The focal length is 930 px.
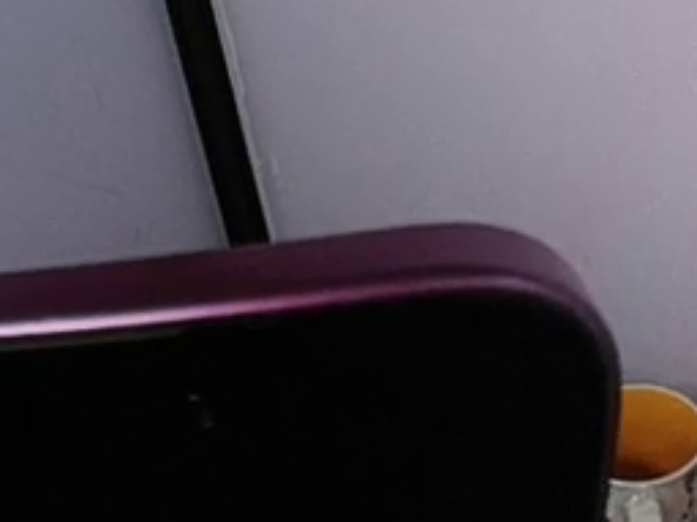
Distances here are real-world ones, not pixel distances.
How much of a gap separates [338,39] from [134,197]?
0.772 ft

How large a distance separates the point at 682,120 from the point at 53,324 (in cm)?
61.8

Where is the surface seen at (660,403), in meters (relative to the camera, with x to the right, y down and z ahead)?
(0.196, 0.093, 0.565)

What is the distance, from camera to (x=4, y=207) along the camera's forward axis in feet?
2.338

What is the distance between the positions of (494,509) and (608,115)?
61.5 cm

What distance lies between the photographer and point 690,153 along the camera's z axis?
62.4 centimetres

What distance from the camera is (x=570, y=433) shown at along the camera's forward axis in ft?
0.215

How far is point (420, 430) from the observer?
2.51 inches

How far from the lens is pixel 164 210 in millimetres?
861

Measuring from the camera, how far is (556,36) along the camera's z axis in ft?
2.095

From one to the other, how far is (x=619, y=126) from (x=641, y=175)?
1.58 inches

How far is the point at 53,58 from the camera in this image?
2.375 ft

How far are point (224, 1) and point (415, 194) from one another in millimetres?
244

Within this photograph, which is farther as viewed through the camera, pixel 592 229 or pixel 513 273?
pixel 592 229

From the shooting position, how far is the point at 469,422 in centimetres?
6.4

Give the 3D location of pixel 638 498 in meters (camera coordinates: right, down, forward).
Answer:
(0.165, 0.137, 0.505)

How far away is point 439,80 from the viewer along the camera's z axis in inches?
28.27

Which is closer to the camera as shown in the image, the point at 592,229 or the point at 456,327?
the point at 456,327

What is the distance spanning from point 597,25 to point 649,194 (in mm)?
130

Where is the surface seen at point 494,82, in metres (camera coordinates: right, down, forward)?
(0.111, -0.132, 0.689)
